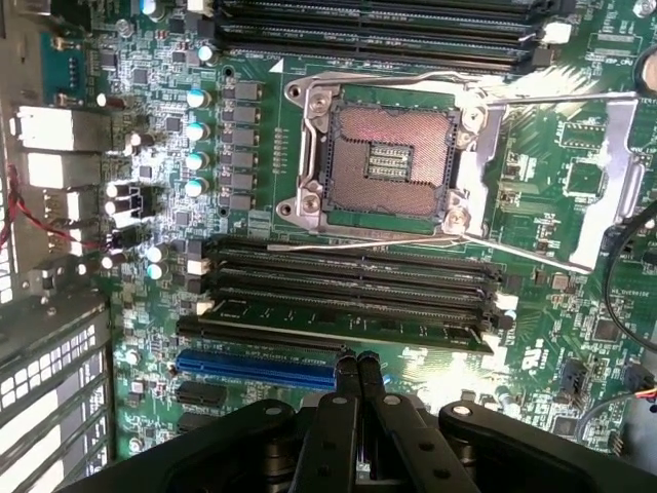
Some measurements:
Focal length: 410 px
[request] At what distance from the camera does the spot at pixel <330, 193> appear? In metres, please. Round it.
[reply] Looks like 0.19 metres.
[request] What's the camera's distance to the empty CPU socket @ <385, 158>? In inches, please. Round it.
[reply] That's 7 inches.
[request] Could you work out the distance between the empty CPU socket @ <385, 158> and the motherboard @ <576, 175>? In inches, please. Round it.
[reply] About 3 inches, straight-line.
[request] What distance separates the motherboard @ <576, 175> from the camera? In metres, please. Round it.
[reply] It's about 0.19 metres away.
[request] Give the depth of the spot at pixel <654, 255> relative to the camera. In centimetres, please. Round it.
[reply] I'd say 19 centimetres.
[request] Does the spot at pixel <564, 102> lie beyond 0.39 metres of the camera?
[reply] No.
